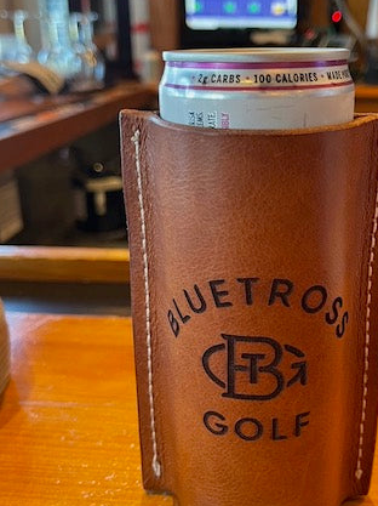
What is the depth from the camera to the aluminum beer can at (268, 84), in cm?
31.2
